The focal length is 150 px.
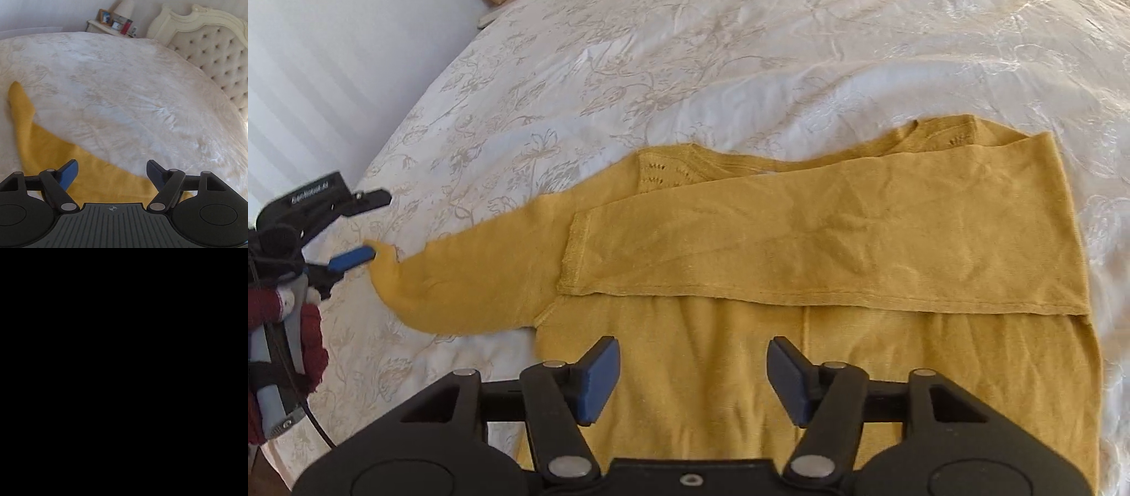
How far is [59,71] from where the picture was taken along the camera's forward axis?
1.206 ft

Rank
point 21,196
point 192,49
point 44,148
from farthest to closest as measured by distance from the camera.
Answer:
point 192,49 > point 44,148 > point 21,196

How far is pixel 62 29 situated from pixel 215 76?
1579mm

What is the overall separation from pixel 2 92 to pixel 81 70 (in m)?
0.251

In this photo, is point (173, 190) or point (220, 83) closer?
point (173, 190)

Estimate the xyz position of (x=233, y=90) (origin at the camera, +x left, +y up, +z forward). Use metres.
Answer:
(-1.154, 0.356, 1.232)

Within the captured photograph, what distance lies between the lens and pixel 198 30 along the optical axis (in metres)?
1.158

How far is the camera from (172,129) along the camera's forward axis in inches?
18.53

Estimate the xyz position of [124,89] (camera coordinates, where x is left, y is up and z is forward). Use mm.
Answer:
(-3, 109, 472)

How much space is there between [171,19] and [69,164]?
1677 mm

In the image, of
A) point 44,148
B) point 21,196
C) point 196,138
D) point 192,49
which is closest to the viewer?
point 21,196

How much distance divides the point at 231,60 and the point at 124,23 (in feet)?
3.803

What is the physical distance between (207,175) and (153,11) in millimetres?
1797

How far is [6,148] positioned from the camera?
0.596 ft

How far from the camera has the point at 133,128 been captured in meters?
0.363

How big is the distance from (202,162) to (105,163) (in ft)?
1.156

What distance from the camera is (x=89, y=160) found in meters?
0.249

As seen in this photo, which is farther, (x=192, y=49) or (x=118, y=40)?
(x=192, y=49)

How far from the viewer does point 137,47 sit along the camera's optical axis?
870 mm

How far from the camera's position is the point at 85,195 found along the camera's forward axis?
20.8cm

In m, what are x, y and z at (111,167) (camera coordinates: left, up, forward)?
(0.022, -0.078, 0.263)

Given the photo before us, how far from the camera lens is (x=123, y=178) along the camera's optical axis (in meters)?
0.262

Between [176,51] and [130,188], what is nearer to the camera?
[130,188]
